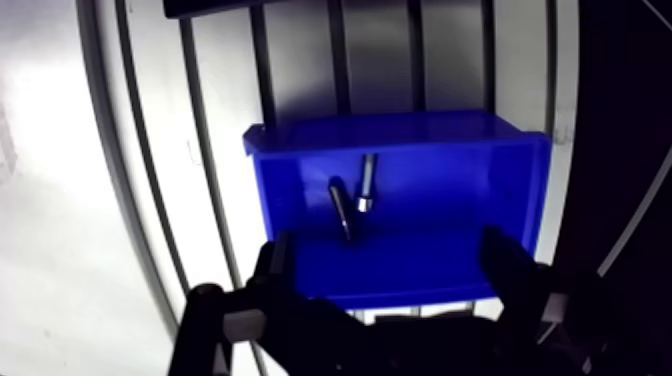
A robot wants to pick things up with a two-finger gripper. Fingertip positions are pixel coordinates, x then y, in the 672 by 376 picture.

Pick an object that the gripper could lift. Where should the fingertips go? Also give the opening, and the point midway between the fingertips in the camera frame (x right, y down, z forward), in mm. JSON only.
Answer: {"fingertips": [[403, 158], [428, 103]], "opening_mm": 35, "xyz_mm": [52, -34, 207]}

